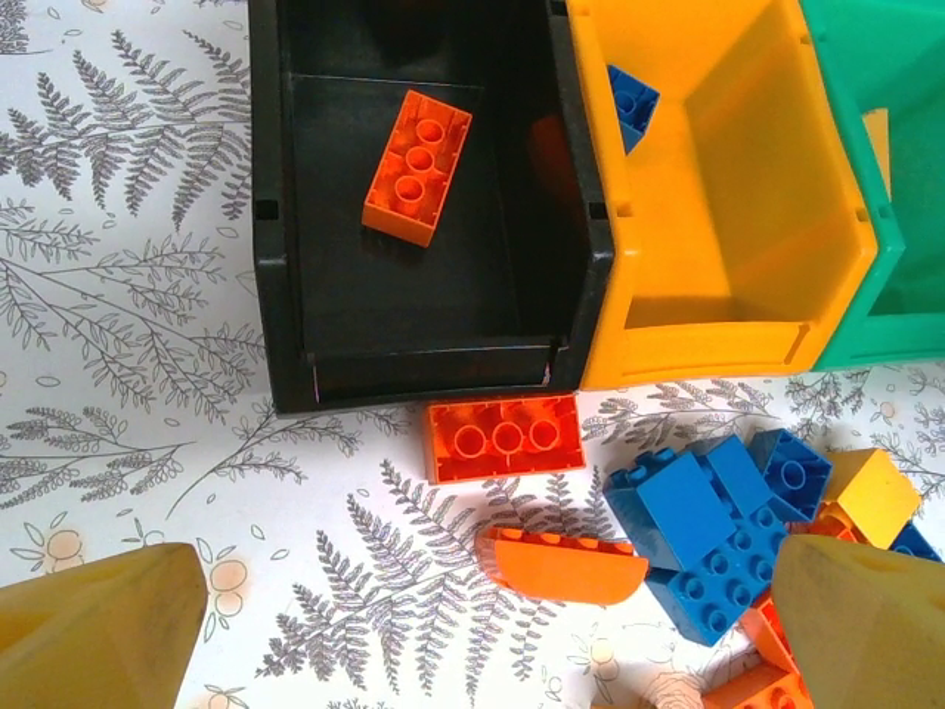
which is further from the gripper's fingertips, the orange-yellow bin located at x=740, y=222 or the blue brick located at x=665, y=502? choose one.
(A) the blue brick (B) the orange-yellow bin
B
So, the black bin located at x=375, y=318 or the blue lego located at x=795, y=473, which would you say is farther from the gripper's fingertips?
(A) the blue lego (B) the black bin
A
